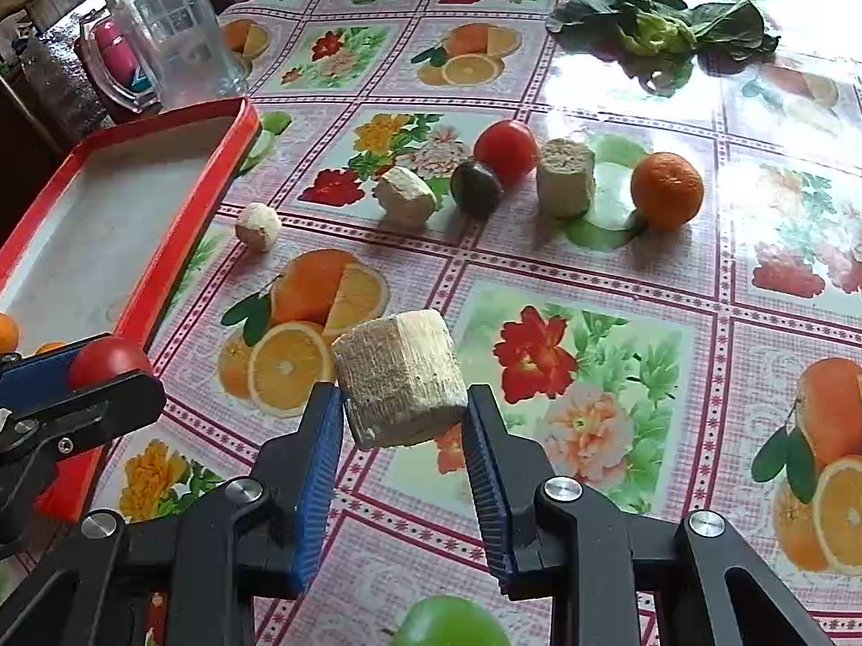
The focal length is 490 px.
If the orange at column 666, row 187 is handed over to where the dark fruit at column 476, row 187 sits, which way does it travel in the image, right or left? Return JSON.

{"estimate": "left"}

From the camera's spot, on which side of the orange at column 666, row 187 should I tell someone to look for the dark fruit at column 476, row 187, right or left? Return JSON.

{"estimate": "left"}

